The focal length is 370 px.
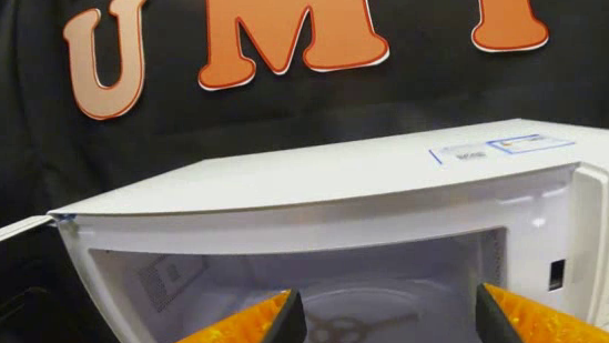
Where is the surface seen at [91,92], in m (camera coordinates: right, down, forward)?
(-0.471, -0.170, 0.652)

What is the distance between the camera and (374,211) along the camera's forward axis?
6.35 inches

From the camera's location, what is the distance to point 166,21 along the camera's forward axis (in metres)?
0.610

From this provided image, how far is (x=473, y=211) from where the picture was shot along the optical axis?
0.151 metres

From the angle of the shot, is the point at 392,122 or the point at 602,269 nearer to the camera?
the point at 602,269

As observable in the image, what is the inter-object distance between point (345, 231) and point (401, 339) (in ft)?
0.681

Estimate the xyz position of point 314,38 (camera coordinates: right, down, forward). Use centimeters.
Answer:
(1.0, -25.9, 57.5)

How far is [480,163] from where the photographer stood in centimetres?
17.7

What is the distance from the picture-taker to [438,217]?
0.155m

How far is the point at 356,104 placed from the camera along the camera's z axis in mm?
584

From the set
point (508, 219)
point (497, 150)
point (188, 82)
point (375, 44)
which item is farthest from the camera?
point (188, 82)

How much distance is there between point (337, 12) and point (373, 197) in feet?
1.688

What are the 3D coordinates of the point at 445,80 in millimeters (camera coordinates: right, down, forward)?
(235, -174, 544)

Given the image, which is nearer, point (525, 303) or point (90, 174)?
point (525, 303)

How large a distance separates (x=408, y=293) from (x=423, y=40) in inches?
17.89

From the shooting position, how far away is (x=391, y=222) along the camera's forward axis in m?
0.161

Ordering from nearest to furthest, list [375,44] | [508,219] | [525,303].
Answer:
[525,303]
[508,219]
[375,44]

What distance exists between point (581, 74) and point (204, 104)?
713mm

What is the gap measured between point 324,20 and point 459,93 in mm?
278

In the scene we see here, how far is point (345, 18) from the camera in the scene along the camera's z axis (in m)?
0.558

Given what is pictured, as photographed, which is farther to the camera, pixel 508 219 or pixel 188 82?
pixel 188 82

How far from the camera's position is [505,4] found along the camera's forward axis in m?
0.492

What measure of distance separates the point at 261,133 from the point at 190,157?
6.01 inches
